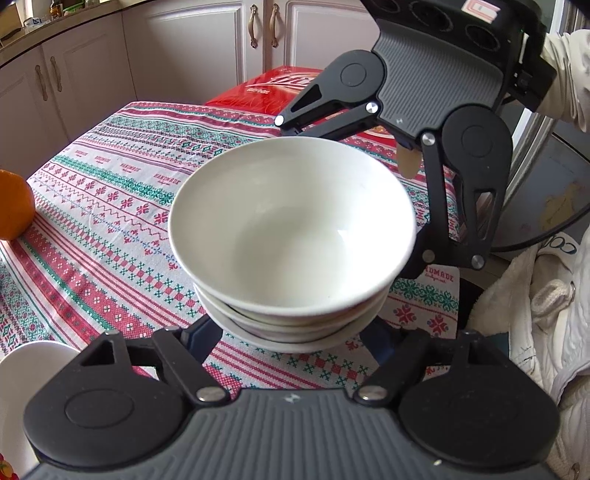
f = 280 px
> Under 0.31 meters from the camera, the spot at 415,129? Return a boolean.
True
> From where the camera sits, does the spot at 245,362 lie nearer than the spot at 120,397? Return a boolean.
False
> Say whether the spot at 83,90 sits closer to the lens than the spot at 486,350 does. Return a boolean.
False
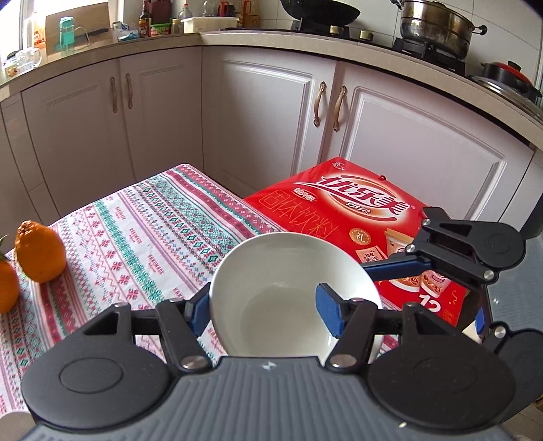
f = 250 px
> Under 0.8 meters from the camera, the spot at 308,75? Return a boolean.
True
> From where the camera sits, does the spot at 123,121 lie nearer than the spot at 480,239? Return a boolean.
False
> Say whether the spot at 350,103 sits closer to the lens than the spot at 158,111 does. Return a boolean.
True
